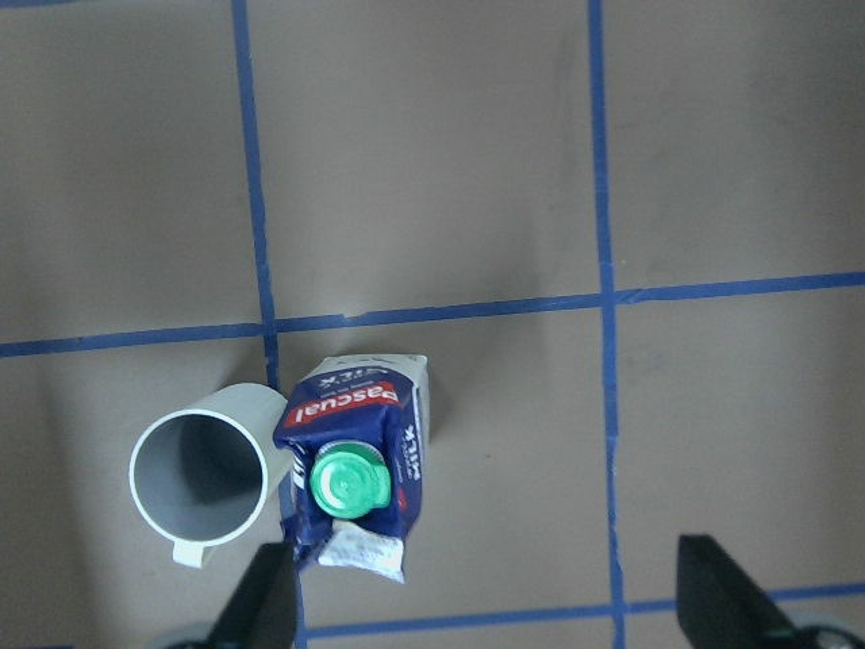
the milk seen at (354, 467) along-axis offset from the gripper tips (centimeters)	10.5
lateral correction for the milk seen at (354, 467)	left
